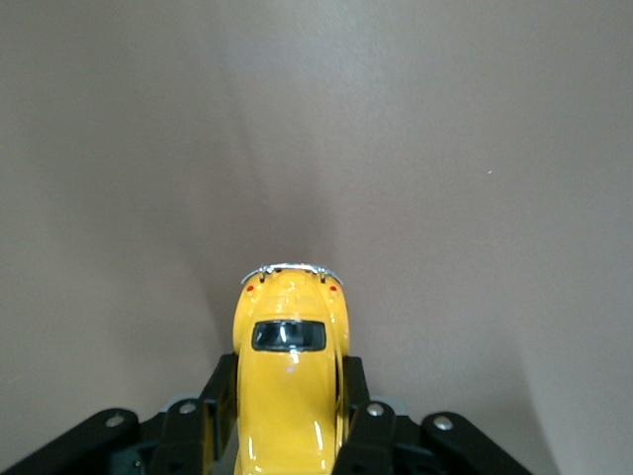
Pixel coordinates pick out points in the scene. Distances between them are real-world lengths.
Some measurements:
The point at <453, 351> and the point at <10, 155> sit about 26 centimeters from each other.
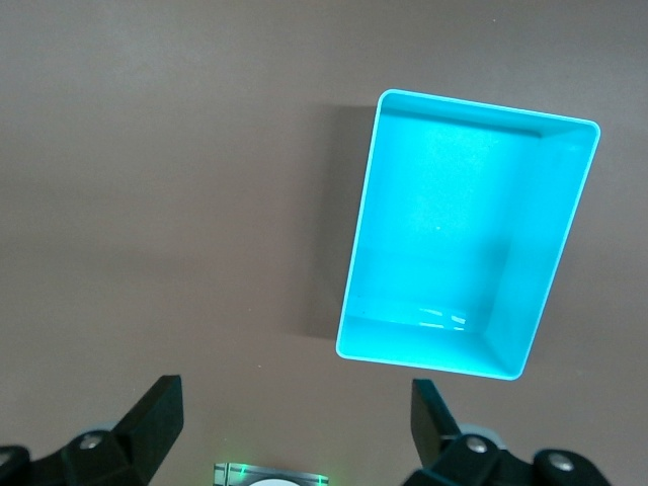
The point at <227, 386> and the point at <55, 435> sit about 32 centimeters from each other.
